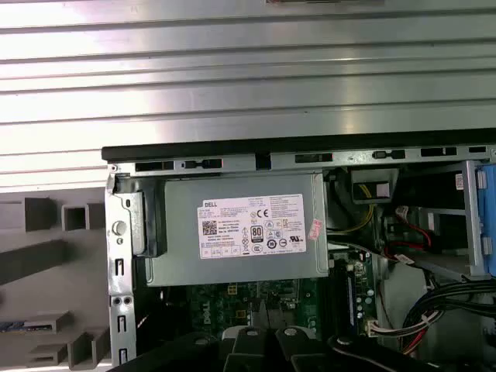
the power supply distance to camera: 22.3 cm
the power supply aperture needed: 7.6 cm
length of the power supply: 11.5 cm
